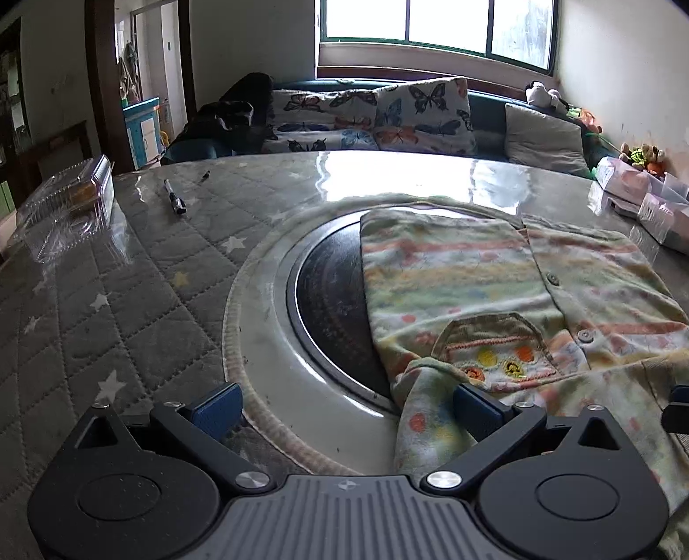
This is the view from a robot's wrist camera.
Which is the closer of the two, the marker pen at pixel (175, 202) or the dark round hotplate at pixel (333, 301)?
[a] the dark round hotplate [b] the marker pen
[a] the dark round hotplate
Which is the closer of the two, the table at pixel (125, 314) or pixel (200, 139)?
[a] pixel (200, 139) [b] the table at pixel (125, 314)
[b] the table at pixel (125, 314)
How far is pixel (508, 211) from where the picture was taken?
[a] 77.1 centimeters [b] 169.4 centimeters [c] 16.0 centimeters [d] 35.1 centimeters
[d] 35.1 centimeters
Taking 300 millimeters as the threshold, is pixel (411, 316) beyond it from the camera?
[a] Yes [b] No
[b] No
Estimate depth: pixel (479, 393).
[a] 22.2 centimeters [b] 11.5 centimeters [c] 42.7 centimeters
[b] 11.5 centimeters
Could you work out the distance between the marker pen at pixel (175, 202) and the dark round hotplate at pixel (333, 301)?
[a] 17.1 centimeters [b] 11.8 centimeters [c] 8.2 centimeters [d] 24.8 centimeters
[d] 24.8 centimeters
